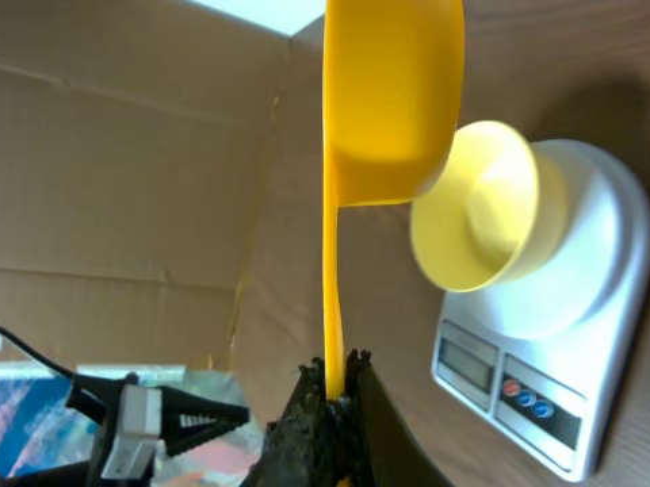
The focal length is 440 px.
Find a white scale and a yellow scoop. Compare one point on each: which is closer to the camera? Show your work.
White scale: at (536, 332), depth ≈ 29.4 cm
Yellow scoop: at (394, 39), depth ≈ 9.8 cm
Depths: 9.8 < 29.4
Closer to the camera: yellow scoop
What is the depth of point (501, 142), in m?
0.289
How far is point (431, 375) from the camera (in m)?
0.434
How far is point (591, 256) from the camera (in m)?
0.267
